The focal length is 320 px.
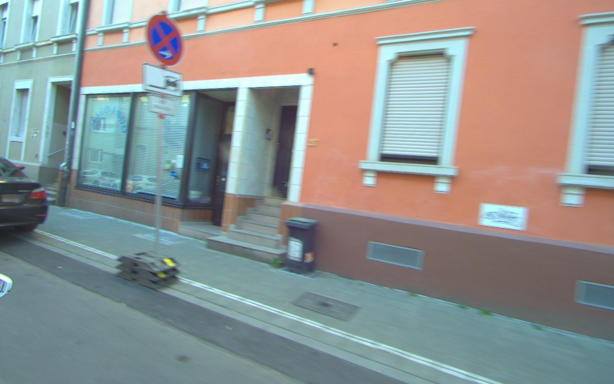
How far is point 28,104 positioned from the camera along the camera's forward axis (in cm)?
1102

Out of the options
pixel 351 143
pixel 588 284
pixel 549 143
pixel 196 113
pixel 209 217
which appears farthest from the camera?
pixel 209 217

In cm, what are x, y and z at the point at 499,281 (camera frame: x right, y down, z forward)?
(275, 112, 455)

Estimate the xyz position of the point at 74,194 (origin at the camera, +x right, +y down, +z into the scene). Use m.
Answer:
(-7.09, -0.18, 9.59)

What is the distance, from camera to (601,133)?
4293 mm

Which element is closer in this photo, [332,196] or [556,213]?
[556,213]

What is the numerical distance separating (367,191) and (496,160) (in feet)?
6.58

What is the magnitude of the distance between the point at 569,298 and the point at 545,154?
1.90 metres

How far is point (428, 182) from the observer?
515 centimetres

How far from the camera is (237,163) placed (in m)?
6.87

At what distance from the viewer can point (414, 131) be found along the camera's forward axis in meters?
5.38

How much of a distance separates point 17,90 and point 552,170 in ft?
53.0

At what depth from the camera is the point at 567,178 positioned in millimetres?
4260

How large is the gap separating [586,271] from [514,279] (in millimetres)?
825

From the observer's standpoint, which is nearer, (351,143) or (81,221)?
(351,143)

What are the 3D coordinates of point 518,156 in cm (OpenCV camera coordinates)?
(307, -62, 461)

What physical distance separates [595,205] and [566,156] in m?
0.71

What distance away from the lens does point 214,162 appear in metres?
8.25

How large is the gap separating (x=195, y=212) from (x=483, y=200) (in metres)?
6.33

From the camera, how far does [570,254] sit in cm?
421

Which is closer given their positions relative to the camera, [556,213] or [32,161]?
[556,213]

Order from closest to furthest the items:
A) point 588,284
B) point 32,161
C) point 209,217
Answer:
point 588,284 < point 209,217 < point 32,161

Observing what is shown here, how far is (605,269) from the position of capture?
159 inches
